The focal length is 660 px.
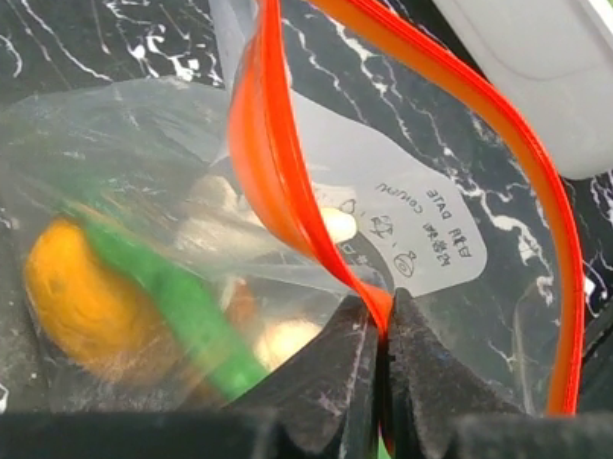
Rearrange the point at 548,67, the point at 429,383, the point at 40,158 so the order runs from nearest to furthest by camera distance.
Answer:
the point at 429,383
the point at 40,158
the point at 548,67

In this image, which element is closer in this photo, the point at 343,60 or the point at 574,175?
the point at 343,60

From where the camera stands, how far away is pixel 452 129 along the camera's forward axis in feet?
1.613

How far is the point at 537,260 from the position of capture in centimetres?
48.7

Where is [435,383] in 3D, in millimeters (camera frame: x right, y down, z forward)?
(17, 20, 86)

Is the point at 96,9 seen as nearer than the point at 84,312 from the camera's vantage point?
No

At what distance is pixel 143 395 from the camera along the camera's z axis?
332mm

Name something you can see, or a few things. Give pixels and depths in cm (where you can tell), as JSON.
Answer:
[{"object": "zipper", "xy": [259, 129]}, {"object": "green pepper", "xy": [177, 297]}, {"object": "orange fruit", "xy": [78, 297], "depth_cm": 33.8}]

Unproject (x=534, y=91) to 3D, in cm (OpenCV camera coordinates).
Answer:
(17.5, -10.6, 48.4)

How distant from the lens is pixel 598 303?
49.8cm

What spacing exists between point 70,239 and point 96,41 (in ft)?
0.461

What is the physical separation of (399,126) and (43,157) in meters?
0.235

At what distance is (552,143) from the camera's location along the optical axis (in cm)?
50.0

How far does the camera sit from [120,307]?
1.089ft

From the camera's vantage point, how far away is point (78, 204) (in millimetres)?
378

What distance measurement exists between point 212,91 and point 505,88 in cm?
23.3

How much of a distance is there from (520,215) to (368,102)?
0.479ft

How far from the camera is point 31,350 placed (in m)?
0.358
